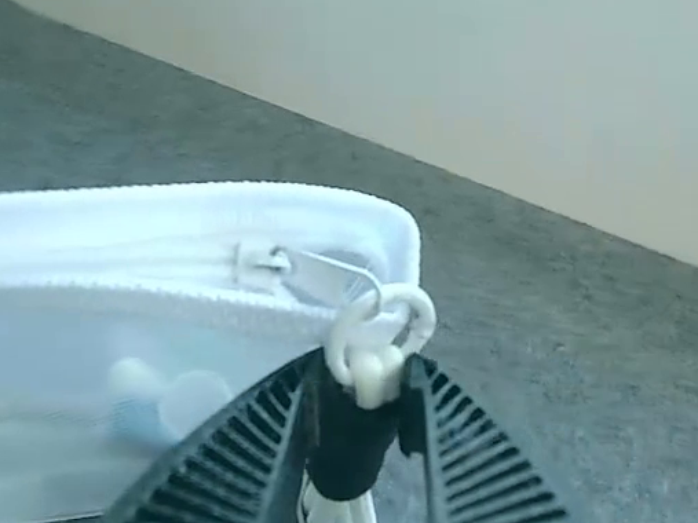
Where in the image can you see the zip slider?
(262, 264)

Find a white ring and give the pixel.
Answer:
(377, 326)

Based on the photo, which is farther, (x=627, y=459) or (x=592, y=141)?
(x=592, y=141)

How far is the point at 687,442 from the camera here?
1.134 ft

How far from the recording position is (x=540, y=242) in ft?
1.517

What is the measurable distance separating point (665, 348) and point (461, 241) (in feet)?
0.503

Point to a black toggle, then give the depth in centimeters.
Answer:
(353,436), 12.2 centimeters

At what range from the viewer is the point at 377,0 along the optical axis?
47.9 centimetres

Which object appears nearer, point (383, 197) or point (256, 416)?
point (256, 416)

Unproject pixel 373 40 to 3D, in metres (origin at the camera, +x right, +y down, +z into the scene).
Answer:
(0.020, -0.179, 0.500)

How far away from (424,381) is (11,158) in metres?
0.411

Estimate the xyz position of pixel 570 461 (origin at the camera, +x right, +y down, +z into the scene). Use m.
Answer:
(0.117, 0.105, 0.323)

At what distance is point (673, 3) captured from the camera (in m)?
0.391

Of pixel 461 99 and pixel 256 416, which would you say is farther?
pixel 461 99

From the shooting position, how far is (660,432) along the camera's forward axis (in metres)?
0.347

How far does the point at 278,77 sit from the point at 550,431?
0.383m

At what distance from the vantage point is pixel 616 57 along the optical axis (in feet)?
1.399

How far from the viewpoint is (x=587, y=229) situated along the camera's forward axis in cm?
48.7

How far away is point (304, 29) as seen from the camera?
521 millimetres

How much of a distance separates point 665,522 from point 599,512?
0.035 meters
